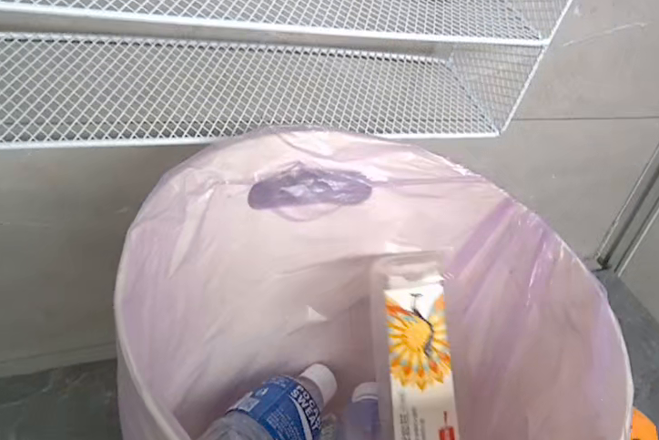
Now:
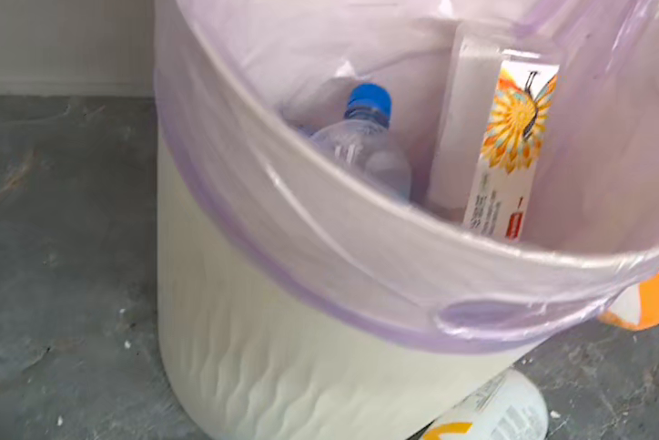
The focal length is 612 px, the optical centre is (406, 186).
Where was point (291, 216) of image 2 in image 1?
out of view
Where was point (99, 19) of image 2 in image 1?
[80, 294]
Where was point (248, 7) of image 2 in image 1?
[208, 294]
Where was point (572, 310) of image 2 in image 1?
out of view
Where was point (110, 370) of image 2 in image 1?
out of view
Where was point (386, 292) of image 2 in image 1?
out of view
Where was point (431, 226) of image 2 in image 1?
out of view
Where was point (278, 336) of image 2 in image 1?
out of view
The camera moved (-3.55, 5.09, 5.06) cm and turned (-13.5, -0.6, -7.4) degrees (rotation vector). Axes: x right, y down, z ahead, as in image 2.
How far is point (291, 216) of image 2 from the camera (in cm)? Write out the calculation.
Same point in image 1: out of view, so can't triangulate
Estimated depth ≈ 19.8 cm
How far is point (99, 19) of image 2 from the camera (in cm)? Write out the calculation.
Same point in image 1: (80, 294)
Lens distortion: small, but non-square pixels can throw off triangulation
Estimated depth ≈ 50.6 cm
